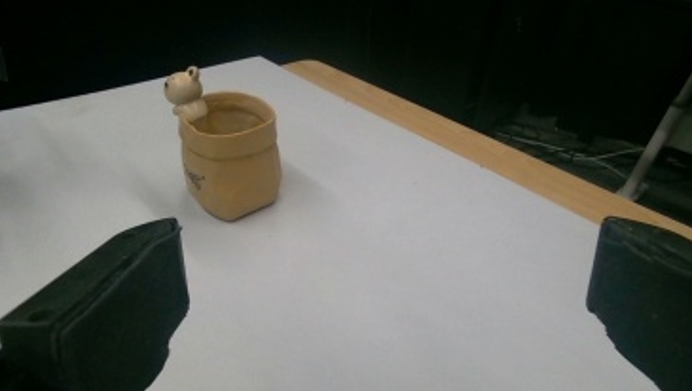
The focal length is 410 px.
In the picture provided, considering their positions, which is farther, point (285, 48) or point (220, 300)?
point (285, 48)

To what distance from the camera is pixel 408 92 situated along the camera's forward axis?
162.4 centimetres

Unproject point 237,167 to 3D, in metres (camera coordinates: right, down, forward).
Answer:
(-0.079, -0.020, 0.302)

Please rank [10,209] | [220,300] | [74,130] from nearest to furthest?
[220,300] → [10,209] → [74,130]

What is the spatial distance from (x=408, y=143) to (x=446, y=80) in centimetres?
120.8

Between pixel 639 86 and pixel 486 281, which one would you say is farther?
pixel 639 86

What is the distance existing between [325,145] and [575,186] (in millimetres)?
264

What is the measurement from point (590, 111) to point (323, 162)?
6.142 ft

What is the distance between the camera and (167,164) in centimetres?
38.9

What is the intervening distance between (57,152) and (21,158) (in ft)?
0.094

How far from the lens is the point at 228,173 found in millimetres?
303

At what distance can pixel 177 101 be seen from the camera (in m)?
0.300

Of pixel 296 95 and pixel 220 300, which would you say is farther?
pixel 296 95

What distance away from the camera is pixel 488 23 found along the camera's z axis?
1.394 m

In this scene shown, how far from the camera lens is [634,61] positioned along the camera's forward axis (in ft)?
5.508

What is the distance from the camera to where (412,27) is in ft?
4.866

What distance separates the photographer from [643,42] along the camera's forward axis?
1.634 metres

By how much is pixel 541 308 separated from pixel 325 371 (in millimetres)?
152

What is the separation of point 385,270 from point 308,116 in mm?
252

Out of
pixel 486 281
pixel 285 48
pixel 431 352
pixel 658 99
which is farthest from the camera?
pixel 658 99

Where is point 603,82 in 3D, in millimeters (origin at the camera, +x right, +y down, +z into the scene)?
(1123, -491, 1783)

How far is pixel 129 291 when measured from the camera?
6.1cm

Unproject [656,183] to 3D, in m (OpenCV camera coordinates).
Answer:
(1.244, -0.049, 1.629)
